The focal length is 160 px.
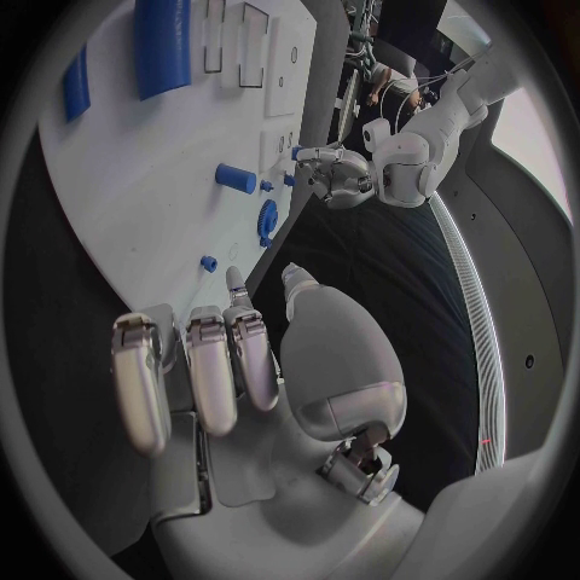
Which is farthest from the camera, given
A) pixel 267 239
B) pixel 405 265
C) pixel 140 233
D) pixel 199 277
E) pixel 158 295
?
pixel 405 265

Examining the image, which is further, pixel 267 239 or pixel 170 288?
pixel 267 239

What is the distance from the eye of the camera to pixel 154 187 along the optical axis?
0.260 feet

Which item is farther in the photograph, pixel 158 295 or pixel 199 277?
pixel 199 277

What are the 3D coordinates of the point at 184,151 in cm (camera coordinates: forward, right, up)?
(9.0, -7.5, 8.3)

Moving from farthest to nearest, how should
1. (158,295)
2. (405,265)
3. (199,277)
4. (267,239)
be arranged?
(405,265)
(267,239)
(199,277)
(158,295)

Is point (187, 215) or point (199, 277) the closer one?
point (187, 215)

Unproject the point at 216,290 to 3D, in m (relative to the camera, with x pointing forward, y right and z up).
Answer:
(0.214, -0.094, 0.001)

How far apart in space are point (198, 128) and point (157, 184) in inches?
1.96

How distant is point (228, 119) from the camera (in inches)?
4.61

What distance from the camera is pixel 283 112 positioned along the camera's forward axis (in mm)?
197

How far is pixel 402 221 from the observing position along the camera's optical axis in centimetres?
154.8

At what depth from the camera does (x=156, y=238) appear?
9.5 centimetres

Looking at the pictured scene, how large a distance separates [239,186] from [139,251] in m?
0.09

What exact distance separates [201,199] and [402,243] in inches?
65.93

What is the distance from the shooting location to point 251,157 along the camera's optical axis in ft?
0.60

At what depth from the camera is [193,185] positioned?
4.46 inches

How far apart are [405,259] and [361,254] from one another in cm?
50.8

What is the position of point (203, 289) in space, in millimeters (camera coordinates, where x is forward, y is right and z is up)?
(180, -97, 2)

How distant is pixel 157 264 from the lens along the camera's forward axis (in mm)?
104

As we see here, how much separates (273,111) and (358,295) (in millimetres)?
819

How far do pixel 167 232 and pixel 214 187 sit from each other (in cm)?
6.1

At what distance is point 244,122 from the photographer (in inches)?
5.50
